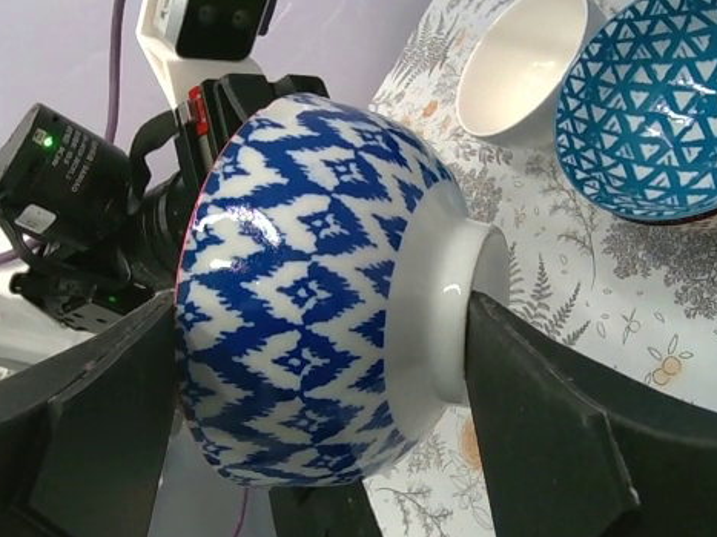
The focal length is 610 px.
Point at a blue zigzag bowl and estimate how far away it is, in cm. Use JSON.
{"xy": [332, 252], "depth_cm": 12.9}
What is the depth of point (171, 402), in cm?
13.6
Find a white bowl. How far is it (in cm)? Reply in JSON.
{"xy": [519, 63], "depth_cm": 45.8}
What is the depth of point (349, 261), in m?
0.129
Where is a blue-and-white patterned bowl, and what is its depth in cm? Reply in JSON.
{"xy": [690, 102], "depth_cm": 31.2}
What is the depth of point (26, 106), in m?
0.715
